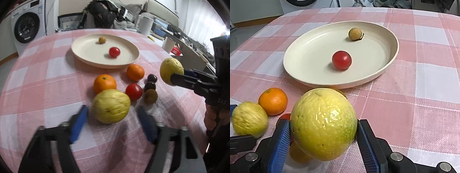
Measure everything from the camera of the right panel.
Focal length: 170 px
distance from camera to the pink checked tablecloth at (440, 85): 0.202 m.
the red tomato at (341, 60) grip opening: 0.030 m.
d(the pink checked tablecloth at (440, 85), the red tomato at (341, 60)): 0.153 m.
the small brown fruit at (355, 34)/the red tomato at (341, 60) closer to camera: The red tomato.
